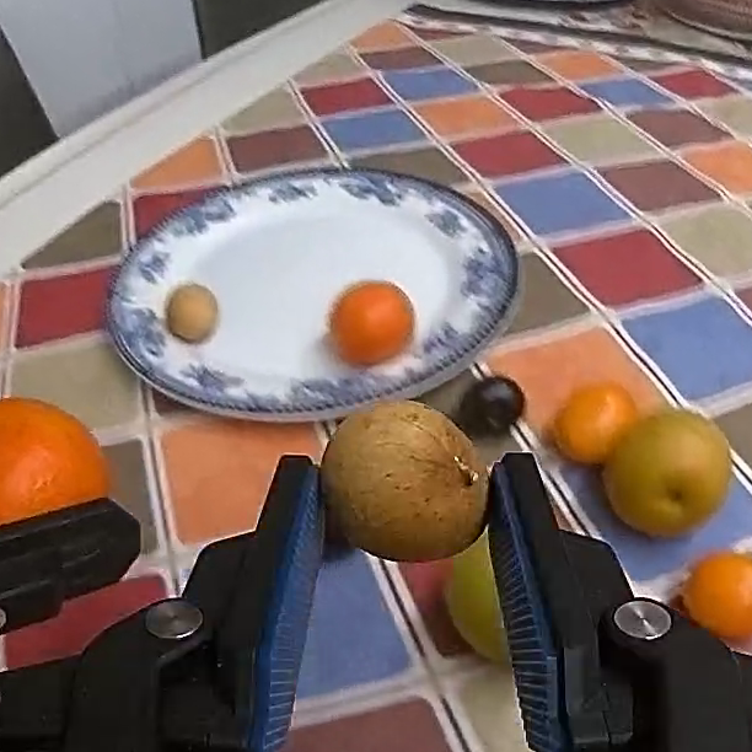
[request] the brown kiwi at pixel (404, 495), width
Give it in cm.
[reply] approx. 2.5cm
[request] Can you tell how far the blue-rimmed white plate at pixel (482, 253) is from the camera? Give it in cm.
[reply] approx. 40.9cm
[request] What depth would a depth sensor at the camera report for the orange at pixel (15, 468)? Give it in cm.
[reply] approx. 12.9cm
